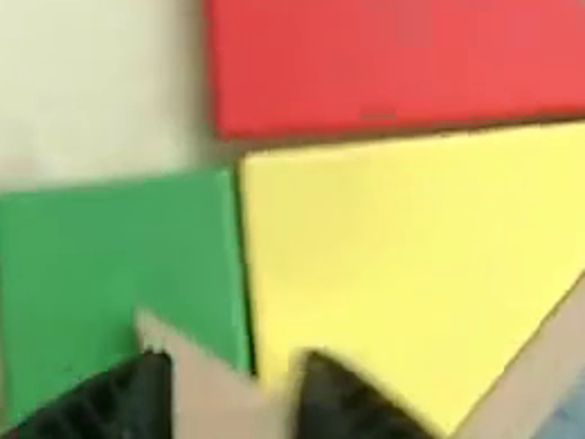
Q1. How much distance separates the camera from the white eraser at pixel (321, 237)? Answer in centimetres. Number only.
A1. Not in the image

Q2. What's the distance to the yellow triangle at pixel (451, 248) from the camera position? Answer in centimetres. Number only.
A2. 14.6

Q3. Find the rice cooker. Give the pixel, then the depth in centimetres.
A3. No rice cooker visible

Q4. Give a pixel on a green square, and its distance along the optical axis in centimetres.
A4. (104, 282), 14.0 centimeters

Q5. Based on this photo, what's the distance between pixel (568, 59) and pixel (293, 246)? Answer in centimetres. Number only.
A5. 4.7

